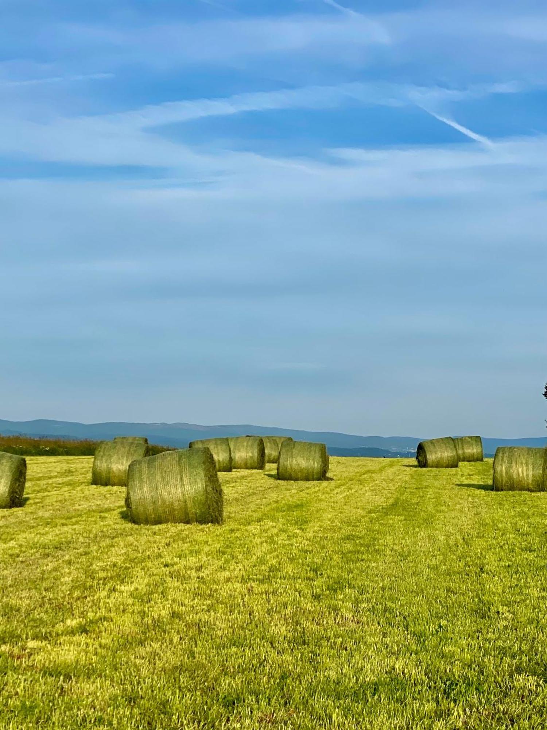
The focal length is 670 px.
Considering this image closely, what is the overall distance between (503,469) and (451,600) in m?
14.4

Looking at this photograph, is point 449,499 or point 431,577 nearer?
point 431,577

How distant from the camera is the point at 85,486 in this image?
74.7ft

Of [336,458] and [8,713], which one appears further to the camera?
[336,458]

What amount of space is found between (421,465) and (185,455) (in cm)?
2322

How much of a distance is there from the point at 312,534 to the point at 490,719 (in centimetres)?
797

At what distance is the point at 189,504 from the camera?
14.1 metres

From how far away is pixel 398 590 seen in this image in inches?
336

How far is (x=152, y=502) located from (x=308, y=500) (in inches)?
232

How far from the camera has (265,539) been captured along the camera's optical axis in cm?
1228

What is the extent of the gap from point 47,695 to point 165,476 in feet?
30.2

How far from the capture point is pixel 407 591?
8.49 meters

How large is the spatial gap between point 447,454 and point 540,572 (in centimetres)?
2519

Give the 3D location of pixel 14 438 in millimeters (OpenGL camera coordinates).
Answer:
(-18476, -5207, -47375)

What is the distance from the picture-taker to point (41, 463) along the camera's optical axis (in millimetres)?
33875

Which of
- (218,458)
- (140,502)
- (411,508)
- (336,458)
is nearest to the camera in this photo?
(140,502)

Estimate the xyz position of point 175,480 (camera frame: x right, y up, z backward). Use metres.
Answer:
(-2.12, -2.49, -14.32)

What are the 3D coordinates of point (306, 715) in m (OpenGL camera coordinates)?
(0.24, -2.59, -4.92)

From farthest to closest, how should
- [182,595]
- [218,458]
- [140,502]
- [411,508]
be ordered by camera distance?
[218,458]
[411,508]
[140,502]
[182,595]

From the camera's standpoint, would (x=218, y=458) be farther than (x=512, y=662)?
Yes

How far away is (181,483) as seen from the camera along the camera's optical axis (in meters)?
14.3

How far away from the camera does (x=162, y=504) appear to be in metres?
14.2

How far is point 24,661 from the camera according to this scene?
5.93 m
